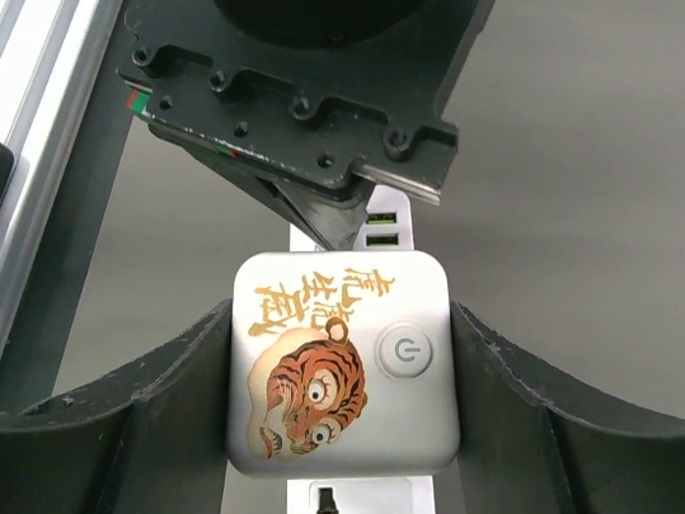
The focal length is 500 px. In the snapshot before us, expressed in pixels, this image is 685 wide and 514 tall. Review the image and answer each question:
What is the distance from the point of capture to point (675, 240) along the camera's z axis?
22.5 centimetres

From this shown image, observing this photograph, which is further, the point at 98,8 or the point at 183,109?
the point at 98,8

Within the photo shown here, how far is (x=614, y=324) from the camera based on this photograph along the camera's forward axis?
0.214 meters

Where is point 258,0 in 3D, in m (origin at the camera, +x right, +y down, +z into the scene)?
(-0.015, -0.047, 0.090)

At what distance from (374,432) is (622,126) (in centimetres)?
21.4

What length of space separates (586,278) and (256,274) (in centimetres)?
16.1

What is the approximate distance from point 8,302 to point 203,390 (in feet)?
0.607

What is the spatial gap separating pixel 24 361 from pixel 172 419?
0.625 feet

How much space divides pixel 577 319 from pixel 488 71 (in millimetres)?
135

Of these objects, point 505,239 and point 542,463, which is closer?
point 542,463

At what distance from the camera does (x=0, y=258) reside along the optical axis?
0.234 meters

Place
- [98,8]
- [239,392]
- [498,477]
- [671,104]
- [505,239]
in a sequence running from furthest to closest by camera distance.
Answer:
1. [98,8]
2. [671,104]
3. [505,239]
4. [239,392]
5. [498,477]

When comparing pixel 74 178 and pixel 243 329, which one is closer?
pixel 243 329

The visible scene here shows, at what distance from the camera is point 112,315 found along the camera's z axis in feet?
0.732

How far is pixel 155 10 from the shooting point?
11.1cm

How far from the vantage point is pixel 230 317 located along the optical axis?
5.08 inches

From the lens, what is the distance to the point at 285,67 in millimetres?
103

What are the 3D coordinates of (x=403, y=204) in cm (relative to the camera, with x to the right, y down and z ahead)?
(2.5, -2.1, 20.2)

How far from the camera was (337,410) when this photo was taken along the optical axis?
11.9 centimetres

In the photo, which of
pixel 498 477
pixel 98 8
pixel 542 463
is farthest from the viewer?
pixel 98 8

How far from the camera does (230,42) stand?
106 mm

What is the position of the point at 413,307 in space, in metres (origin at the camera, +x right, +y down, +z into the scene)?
(0.018, 0.013, 0.128)

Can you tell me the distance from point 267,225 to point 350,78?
0.140 m
